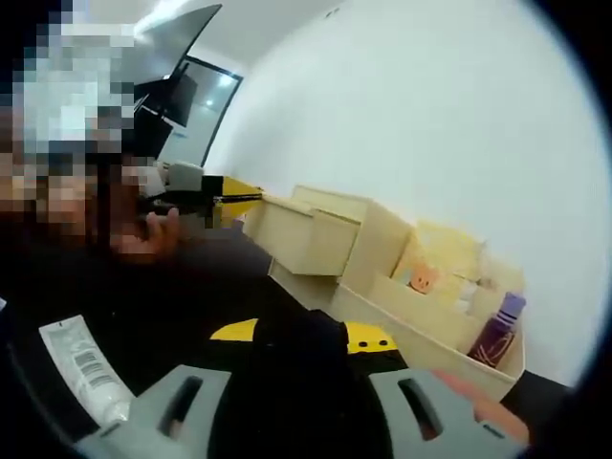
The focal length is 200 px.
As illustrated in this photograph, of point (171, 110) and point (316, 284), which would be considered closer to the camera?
point (316, 284)

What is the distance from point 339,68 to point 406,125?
0.47 meters

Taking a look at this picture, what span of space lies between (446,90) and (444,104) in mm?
50

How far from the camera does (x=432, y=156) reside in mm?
334

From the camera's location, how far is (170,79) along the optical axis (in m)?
0.71

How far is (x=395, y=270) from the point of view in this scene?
0.901ft

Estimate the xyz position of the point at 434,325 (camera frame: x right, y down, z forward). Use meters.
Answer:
(0.144, 0.106, 0.170)

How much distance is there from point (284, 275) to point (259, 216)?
0.339 ft

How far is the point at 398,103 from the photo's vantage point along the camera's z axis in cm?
40.7

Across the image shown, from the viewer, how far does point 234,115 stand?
1.64 metres

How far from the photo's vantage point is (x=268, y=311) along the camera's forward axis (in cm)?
20.4

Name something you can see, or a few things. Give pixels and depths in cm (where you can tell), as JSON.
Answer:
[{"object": "pale wooden organiser", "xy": [382, 258], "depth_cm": 24.4}, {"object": "white tube", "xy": [86, 368]}, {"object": "black table", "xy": [191, 316], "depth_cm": 14.4}, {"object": "dark window", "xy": [196, 110]}, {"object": "purple cosmetic bottle", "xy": [497, 330]}]

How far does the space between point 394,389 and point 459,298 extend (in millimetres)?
217

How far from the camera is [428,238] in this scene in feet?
0.82

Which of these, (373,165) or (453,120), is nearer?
(453,120)

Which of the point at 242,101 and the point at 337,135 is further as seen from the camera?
the point at 242,101

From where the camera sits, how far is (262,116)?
1062mm

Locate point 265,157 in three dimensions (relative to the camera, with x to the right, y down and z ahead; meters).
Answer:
(-0.180, -0.336, 0.894)
